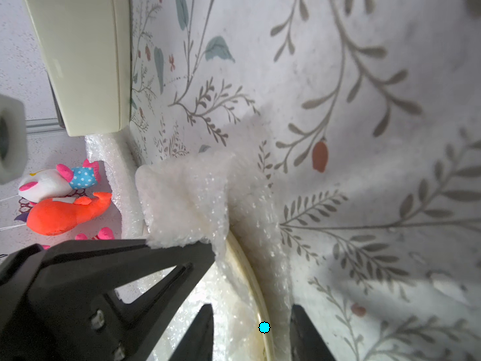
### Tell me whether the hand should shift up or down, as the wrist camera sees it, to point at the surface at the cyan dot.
down

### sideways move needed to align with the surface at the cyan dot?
right by 0.007 m

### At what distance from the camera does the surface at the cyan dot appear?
0.126 m

